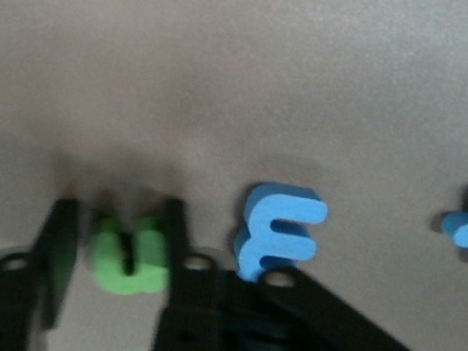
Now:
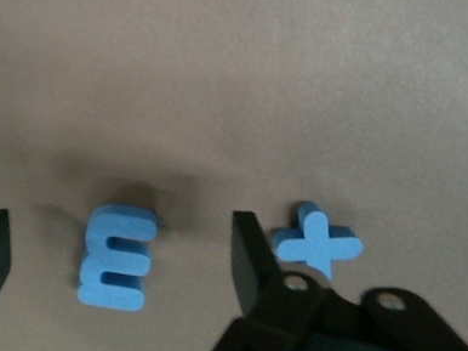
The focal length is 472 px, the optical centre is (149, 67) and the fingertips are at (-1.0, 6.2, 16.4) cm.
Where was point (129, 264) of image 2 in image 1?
[293, 248]
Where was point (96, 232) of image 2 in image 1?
[261, 214]
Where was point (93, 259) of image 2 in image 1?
[255, 242]
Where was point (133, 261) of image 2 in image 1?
[298, 245]
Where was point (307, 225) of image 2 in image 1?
out of view
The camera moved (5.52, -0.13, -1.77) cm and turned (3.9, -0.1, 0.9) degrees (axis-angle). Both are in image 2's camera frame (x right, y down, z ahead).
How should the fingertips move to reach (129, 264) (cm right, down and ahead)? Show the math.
In image 1: (293, 248)
Lens distortion: small
Without the rotation = (293, 248) rotated by (-3.9, 0.1, -0.9) degrees = (301, 284)
Shift in x = 301 − 129 = 172 px
Pixels from centre = 301 − 149 = 152 px
Depth = (focal length × move right − pixels from centre × move ahead) / shift = (472 × 5.52 − 152 × (-1.77)) / 172 = (2605.44 − (-269.04)) / 172 = 2874.48 / 172 = 16.7 cm
Right of the camera = (x − centre x) × depth / focal length = (129 − 149) × 16.7 / 472 = -0.7 cm
Down from the camera = (y − centre y) × depth / focal length = (264 − 67) × 16.7 / 472 = 7.0 cm
Offset = (right, down, depth) − fingertips = (-0.7, 7.0, 16.7) − (-1.0, 6.2, 16.4) = (0.3, 0.8, 0.3) cm
Would the fingertips close on that exact spot? yes
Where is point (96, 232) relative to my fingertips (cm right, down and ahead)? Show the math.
In image 1: (261, 214)
Lens distortion: small
Without the rotation = (261, 214) rotated by (-3.9, 0.1, -0.9) degrees = (267, 248)
Shift in x = 267 − 96 = 171 px
Pixels from centre = 267 − 149 = 118 px
Depth = (focal length × move right − pixels from centre × move ahead) / shift = (472 × 5.52 − 118 × (-1.77)) / 171 = (2605.44 − (-208.86)) / 171 = 2814.3 / 171 = 16.5 cm
Right of the camera = (x − centre x) × depth / focal length = (96 − 149) × 16.5 / 472 = -1.9 cm
Down from the camera = (y − centre y) × depth / focal length = (232 − 67) × 16.5 / 472 = 5.8 cm
Offset = (right, down, depth) − fingertips = (-1.9, 5.8, 16.5) − (-1.0, 6.2, 16.4) = (-0.9, -0.4, 0.1) cm
Would the fingertips close on that exact spot? yes
